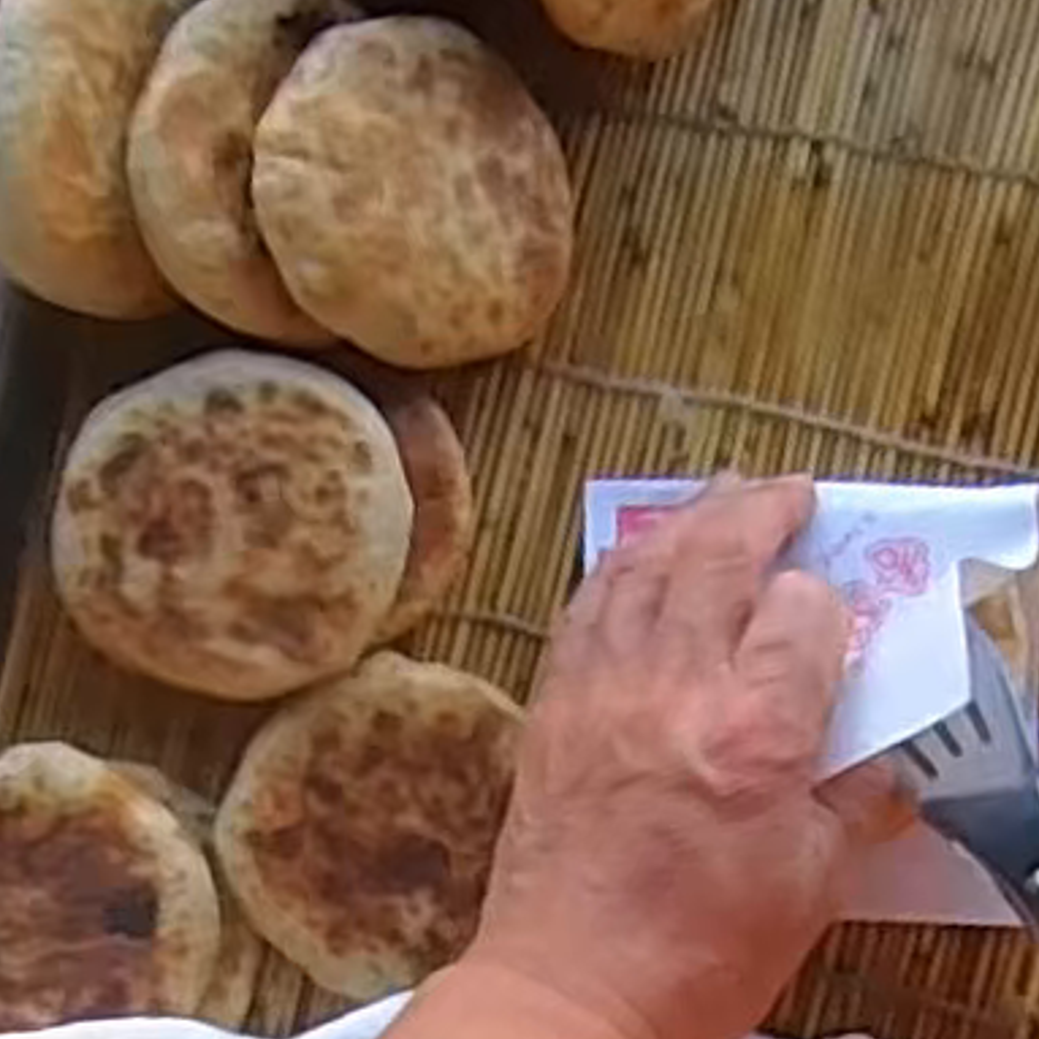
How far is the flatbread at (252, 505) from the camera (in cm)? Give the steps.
Endpoints: (50, 524), (413, 524)
Actual span ≈ 10.2 cm
Span in pixels = 413 − 50 = 363 px
Focal length ≈ 1760 px
Depth = focal length × actual span ÷ span in pixels = 1760 × 10.2 ÷ 363 = 49.5 cm
